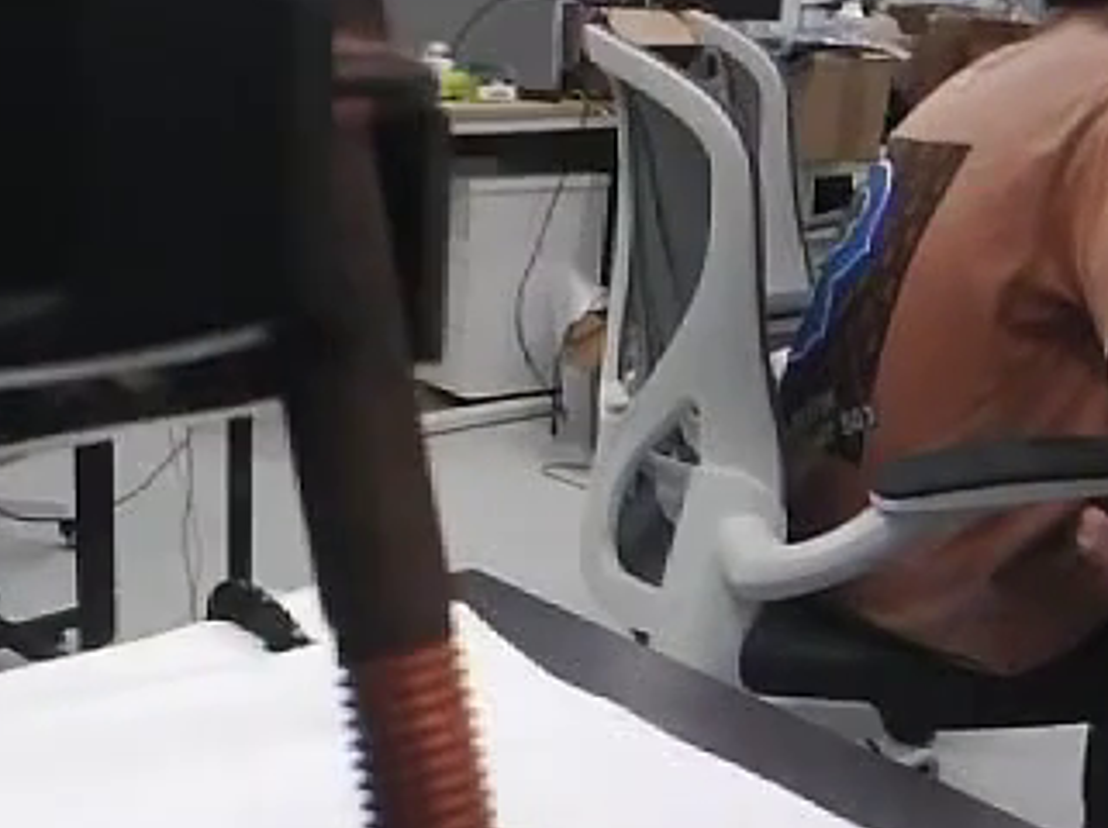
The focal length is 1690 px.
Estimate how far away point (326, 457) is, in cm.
11.9
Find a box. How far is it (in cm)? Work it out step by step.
Position in the image: (843, 84)
Edges: (845, 50), (845, 163)
Size in the image = 163 - 50 = 113 px
True size: about 21.8 cm
Depth = focal length * true size / size in the image = 1690 * 21.8 / 113 = 326.0 cm
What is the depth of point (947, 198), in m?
1.534
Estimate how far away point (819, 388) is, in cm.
167.6
